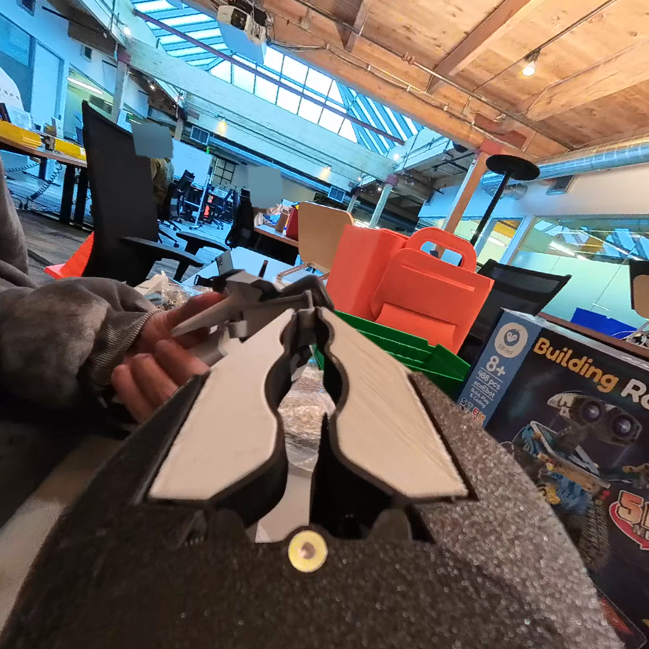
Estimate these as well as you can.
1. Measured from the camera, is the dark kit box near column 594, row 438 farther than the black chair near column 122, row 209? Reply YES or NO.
NO.
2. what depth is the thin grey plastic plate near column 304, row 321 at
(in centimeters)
13 centimeters.
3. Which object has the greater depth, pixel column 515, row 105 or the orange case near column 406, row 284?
Pixel column 515, row 105.
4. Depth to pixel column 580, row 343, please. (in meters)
0.35 meters.
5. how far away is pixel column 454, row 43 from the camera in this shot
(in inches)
162 inches.
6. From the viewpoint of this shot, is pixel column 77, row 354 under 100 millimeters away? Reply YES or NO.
NO.
